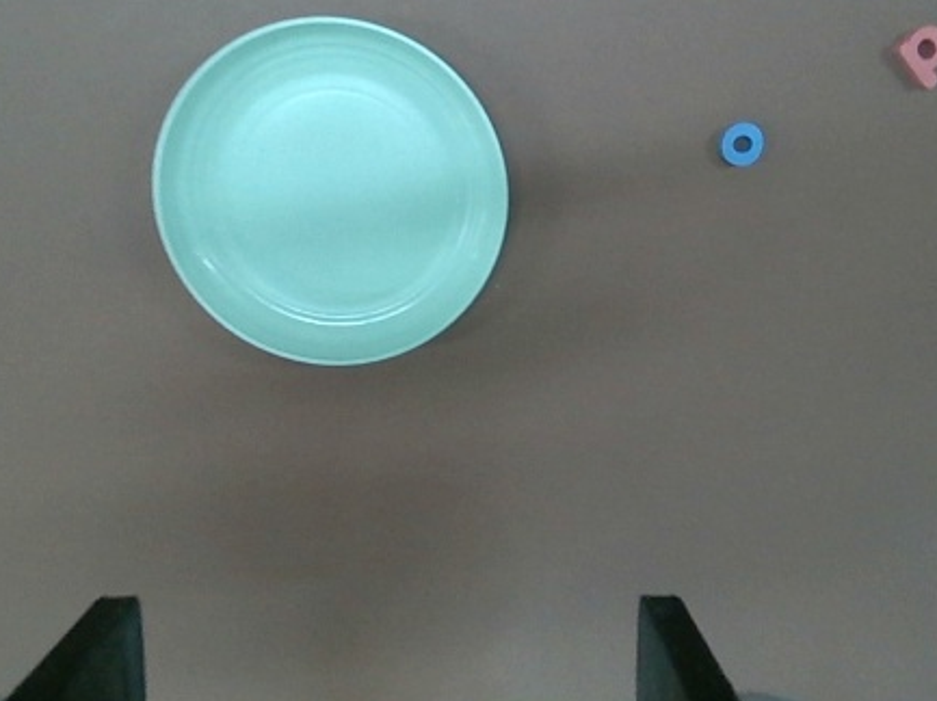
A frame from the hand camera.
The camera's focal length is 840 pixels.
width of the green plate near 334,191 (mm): 198
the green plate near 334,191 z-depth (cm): 48.8
